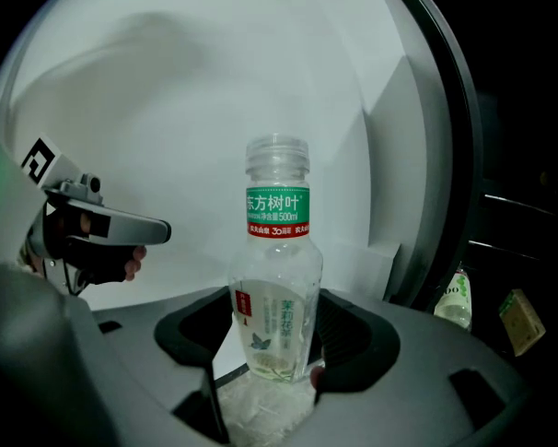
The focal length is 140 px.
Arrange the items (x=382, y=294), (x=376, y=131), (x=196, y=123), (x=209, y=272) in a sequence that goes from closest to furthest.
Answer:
(x=196, y=123)
(x=209, y=272)
(x=376, y=131)
(x=382, y=294)

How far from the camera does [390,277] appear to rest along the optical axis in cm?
48.3

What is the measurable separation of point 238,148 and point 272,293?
0.32 meters

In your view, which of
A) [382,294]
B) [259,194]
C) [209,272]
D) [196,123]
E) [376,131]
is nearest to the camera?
[259,194]

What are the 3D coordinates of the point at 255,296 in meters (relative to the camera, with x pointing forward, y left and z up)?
(0.069, 0.012, -0.039)

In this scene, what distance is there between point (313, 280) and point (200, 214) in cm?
27.4

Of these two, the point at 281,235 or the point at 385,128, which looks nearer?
the point at 281,235

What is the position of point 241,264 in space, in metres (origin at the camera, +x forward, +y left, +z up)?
(0.076, 0.021, -0.023)

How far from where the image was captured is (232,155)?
0.934ft

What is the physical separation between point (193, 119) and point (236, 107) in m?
0.10

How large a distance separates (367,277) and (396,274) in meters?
0.14

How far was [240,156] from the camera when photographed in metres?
0.30

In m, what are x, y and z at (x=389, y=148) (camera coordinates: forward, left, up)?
(0.355, -0.361, 0.243)

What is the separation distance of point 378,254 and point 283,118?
21.36 inches

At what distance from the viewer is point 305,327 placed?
0.07 metres

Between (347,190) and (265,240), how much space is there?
0.48 metres

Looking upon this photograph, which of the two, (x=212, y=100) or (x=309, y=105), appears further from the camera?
(x=309, y=105)

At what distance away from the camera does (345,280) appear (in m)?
0.59

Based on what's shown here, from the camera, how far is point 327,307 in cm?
7.0

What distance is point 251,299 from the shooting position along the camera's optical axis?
70 millimetres

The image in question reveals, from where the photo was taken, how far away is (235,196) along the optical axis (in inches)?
12.15

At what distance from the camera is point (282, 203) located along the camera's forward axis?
0.07 m

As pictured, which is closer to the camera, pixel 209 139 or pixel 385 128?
pixel 209 139
